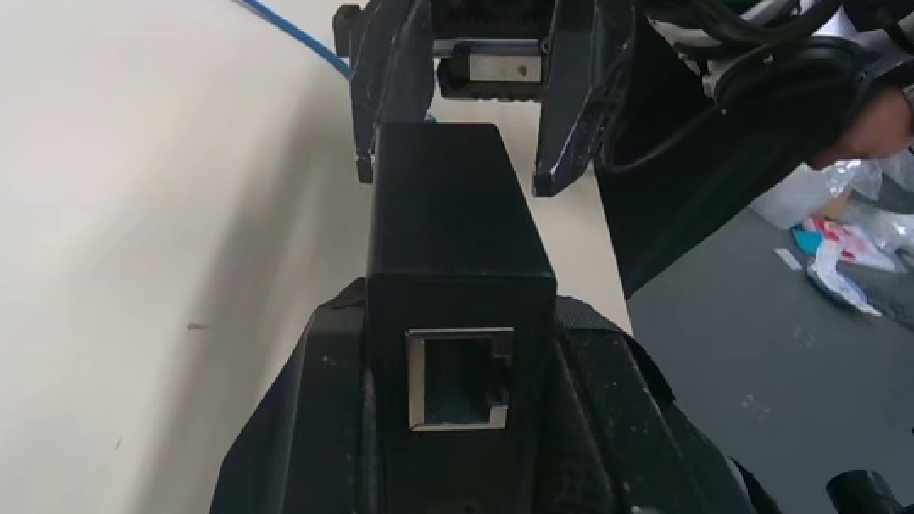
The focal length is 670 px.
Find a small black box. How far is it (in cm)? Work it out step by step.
Position in the image: (460, 272)
Endpoints: (372, 368), (545, 372)
Span in the image = √((545 - 372)² + (372 - 368)²) = 173 px
Actual span ≈ 1.9 cm
Distance = focal length · actual span / span in the image = 670 · 1.9 / 173 = 7.4 cm
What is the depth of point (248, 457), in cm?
6.6
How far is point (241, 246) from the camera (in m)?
0.255
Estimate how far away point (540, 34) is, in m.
0.176
